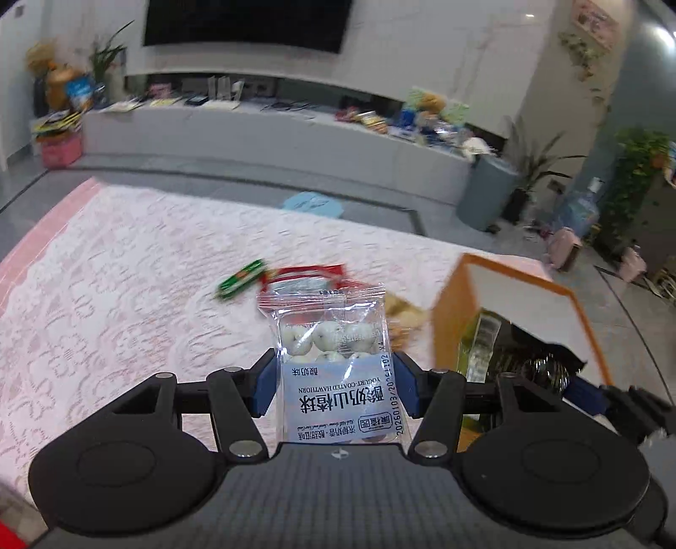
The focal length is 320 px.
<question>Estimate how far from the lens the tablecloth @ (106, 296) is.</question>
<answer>34.6 cm.</answer>
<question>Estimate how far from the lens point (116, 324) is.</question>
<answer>32.2 cm.</answer>
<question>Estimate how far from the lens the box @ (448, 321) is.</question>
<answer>38.5 cm.</answer>
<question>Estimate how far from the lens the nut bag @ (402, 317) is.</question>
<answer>40.8 cm.</answer>
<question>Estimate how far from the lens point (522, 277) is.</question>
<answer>39.7 cm.</answer>
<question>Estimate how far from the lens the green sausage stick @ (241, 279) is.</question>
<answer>40.3 cm.</answer>
